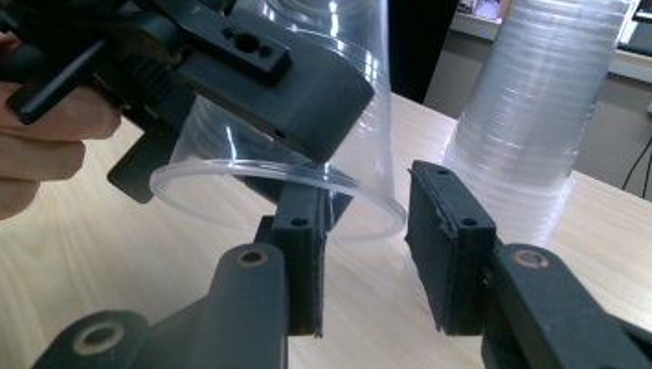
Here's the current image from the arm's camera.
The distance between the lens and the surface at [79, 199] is 0.281m.
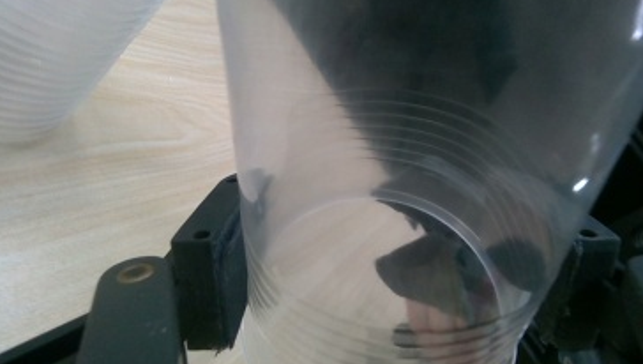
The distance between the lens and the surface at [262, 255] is 0.075m.
